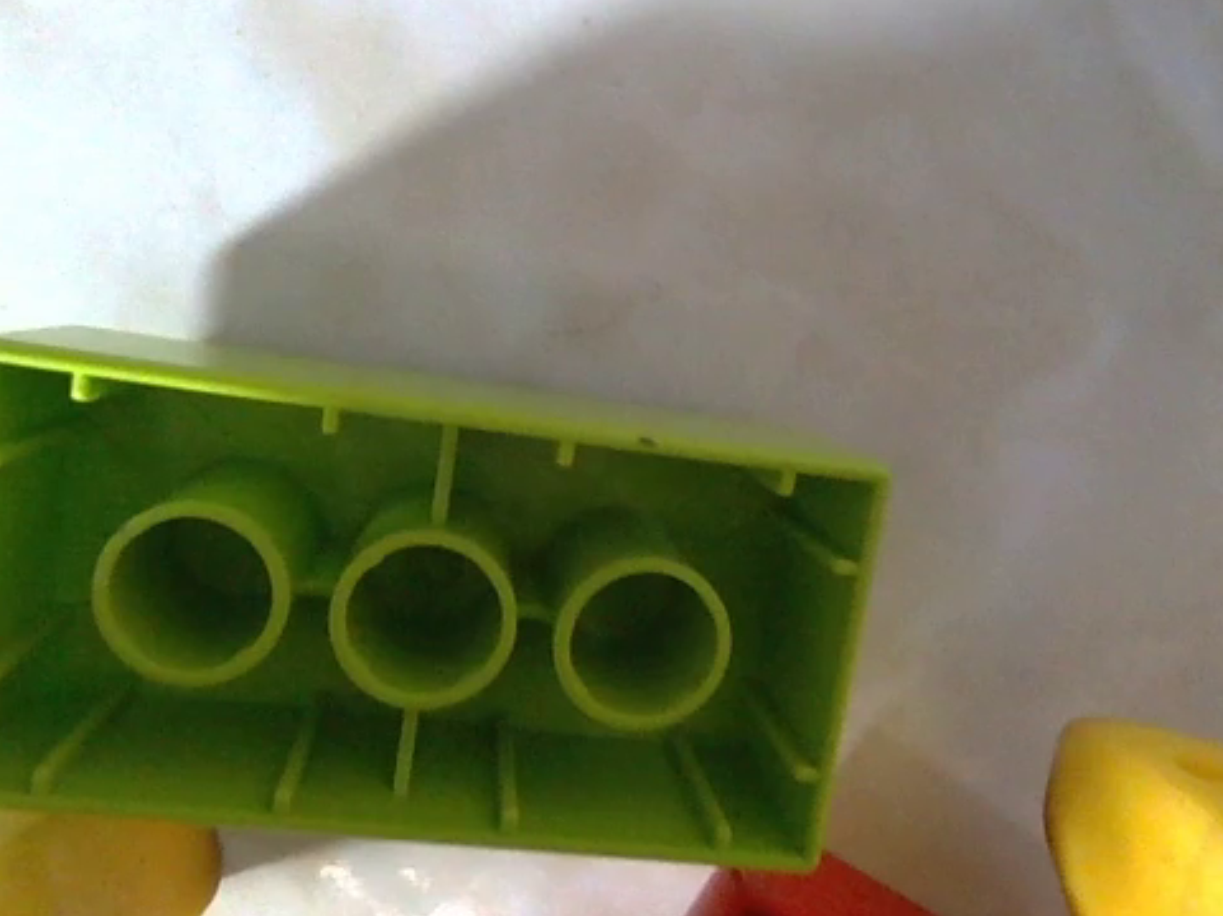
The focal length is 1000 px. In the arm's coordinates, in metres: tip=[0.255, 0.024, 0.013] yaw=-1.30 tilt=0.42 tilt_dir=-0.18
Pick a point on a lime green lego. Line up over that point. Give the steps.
Lime green lego: pixel (364, 673)
Where the gripper would land: (619, 765)
Error right in the image ≈ -0.021 m
Error up in the image ≈ 0.016 m
Image right, in the arm's axes = (cos(yaw), sin(yaw)) = (cos(-1.30), sin(-1.30)) = (0.267, -0.964)
Image up, in the arm's axes = (-sin(yaw), cos(yaw)) = (0.964, 0.267)
Move = error right × image right + error up × image up = -0.021 × (0.267, -0.964) + 0.016 × (0.964, 0.267) = (0.010, 0.025) m
Target = tip + move = (0.255, 0.024) + (0.010, 0.025) = (0.265, 0.049) m
Length of the move = √(0.010² + 0.025²) = 0.027 m
Lined up before moving (within 0.02 m)? 0.027 ≥ 0.02, so no
